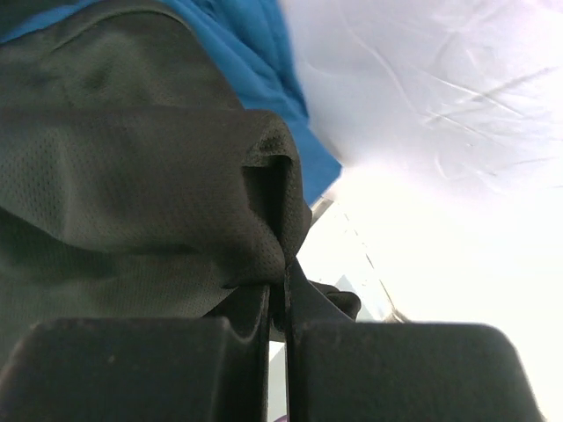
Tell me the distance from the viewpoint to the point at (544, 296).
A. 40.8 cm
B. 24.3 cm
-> B
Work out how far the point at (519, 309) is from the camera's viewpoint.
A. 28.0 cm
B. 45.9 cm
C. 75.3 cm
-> A
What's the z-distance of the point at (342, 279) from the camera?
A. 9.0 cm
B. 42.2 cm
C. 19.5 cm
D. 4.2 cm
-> B
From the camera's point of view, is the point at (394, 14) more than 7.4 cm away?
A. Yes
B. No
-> A
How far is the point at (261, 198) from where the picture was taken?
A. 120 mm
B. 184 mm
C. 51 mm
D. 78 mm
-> A
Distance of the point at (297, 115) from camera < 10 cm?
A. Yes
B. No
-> B
